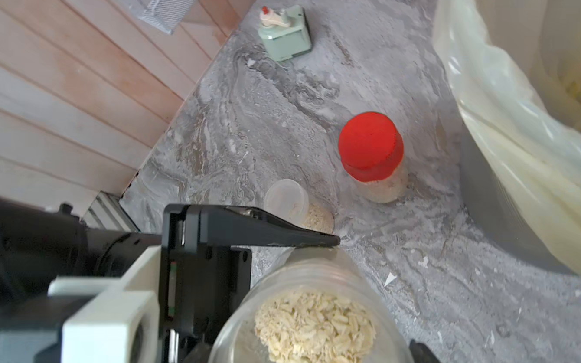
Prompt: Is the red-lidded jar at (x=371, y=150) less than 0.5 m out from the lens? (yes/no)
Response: yes

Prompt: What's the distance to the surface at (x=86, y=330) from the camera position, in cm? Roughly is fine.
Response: 10

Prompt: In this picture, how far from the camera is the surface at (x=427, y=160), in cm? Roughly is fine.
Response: 40

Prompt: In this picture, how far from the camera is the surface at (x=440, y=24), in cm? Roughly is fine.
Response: 17

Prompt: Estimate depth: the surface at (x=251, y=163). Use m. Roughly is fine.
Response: 0.54

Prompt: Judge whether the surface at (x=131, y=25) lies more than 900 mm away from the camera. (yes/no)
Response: no

